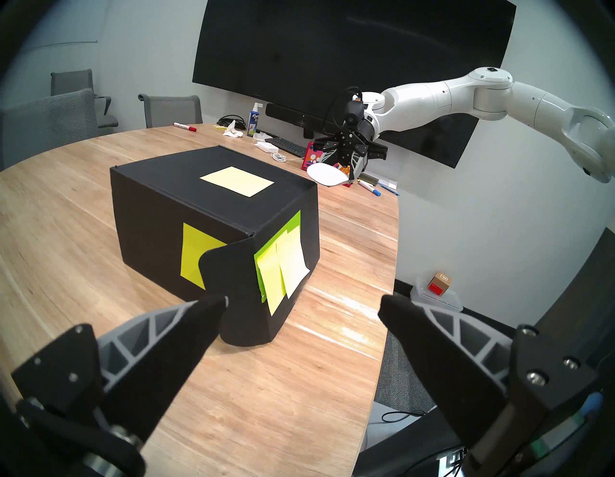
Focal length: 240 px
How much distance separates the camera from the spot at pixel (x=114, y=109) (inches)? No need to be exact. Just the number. 69
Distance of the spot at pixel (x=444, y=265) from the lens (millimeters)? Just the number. 1516
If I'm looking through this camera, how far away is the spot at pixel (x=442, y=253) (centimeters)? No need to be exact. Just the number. 148
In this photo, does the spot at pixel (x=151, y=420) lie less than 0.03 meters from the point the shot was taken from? No
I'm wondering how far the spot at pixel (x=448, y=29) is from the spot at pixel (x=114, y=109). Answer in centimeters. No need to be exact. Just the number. 254
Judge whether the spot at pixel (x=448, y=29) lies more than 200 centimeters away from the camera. No
